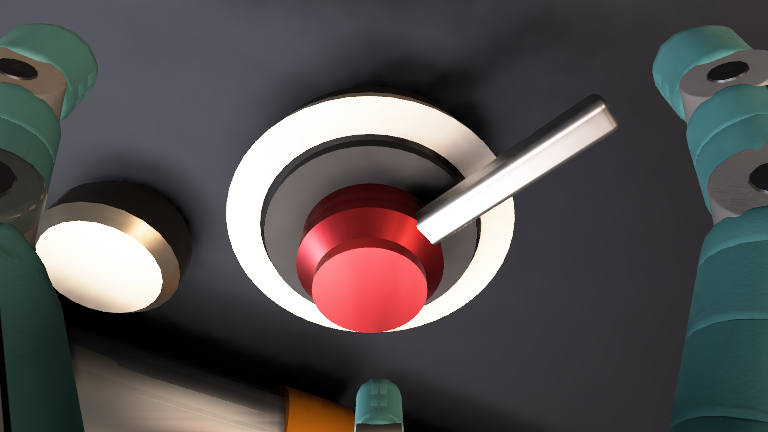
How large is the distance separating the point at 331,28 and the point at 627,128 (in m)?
0.141

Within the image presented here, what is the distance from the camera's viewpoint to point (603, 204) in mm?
236

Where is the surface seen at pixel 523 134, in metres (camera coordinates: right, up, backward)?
(0.065, 0.038, -0.214)

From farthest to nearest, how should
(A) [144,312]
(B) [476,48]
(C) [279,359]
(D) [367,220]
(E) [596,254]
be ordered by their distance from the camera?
(C) [279,359] → (A) [144,312] → (E) [596,254] → (B) [476,48] → (D) [367,220]

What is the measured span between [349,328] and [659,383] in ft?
0.827

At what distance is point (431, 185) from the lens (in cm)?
18.7

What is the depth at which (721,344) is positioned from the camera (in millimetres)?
66

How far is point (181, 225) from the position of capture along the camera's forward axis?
22.9cm

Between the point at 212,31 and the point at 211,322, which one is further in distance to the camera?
the point at 211,322

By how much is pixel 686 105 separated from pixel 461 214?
7.8 cm

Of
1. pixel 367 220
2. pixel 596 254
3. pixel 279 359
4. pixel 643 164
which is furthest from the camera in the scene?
pixel 279 359

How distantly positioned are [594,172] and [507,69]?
0.071 metres

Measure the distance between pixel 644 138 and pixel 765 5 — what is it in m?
0.065

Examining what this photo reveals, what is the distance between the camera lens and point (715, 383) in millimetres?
62

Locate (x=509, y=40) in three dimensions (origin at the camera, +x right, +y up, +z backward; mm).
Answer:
(52, 72, -191)

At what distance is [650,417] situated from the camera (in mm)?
341

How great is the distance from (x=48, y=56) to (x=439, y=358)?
0.258 meters

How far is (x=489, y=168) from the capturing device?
165mm

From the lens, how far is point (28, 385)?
6.1cm

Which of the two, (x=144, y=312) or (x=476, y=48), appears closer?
(x=476, y=48)

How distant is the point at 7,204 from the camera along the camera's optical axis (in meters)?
0.078

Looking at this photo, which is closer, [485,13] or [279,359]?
[485,13]

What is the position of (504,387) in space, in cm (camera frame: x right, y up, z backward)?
(8.3, -11.8, -31.9)
